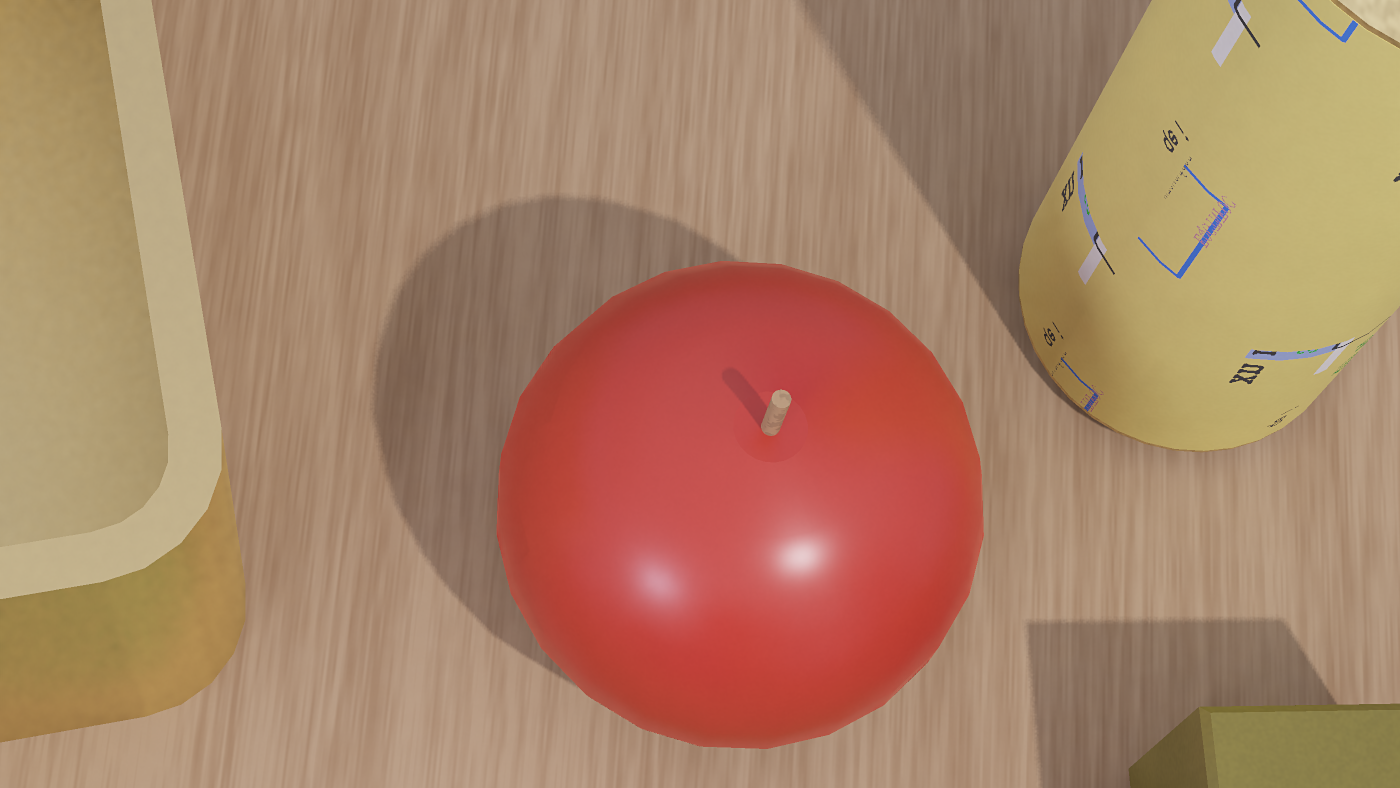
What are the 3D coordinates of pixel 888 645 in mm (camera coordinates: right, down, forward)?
(25, 33, 355)

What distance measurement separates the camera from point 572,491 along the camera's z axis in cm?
35.2

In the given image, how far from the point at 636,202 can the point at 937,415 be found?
0.086 m

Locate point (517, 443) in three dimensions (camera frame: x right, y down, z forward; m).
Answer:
(-0.025, 0.007, 0.364)

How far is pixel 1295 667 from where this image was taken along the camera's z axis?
0.411 metres

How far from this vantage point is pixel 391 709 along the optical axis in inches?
15.46

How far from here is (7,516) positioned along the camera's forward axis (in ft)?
1.291

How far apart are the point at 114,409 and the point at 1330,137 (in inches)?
7.29

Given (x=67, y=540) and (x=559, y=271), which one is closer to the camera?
(x=67, y=540)

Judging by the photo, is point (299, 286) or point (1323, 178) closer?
point (1323, 178)

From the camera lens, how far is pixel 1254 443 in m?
0.424

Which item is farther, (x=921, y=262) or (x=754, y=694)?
(x=921, y=262)

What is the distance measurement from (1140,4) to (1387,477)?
0.296 feet

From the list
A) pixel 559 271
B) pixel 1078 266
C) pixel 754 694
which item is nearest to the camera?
pixel 754 694

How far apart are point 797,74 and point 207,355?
5.34 inches

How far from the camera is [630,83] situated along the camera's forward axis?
434 millimetres

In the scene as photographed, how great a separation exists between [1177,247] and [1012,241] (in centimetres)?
7.0

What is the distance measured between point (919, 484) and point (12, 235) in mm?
150

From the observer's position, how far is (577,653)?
36.0cm

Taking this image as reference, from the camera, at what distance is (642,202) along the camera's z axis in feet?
1.401

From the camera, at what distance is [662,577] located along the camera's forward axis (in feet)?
1.134

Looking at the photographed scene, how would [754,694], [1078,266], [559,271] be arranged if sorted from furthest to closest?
[559,271], [1078,266], [754,694]

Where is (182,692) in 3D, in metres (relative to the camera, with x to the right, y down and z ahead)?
(-0.075, 0.043, 0.385)
